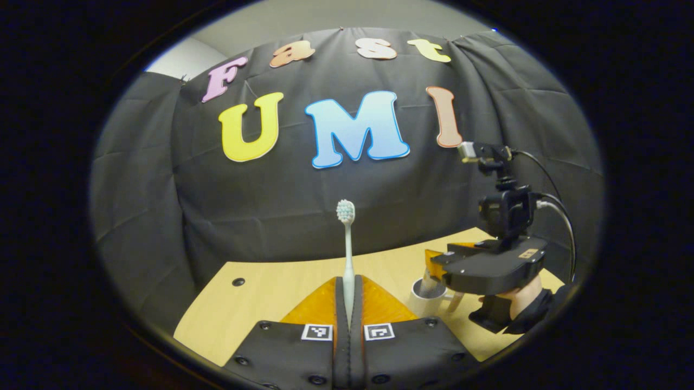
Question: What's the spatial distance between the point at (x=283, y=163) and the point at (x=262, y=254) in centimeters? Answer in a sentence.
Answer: As the crow flies, the point at (x=283, y=163) to the point at (x=262, y=254) is 52.0cm.

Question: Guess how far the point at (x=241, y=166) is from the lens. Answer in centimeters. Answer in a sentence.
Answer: In this image, the depth of the point at (x=241, y=166) is roughly 66.5cm.

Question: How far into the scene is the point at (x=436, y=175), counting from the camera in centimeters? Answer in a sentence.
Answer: The camera sees the point at (x=436, y=175) at a depth of 69.4cm.

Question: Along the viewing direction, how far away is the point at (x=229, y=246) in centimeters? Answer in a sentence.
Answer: Along the camera's viewing axis, the point at (x=229, y=246) is 73.9cm out.

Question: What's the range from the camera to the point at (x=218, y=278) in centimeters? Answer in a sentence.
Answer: The estimated depth of the point at (x=218, y=278) from the camera is 50.4cm.

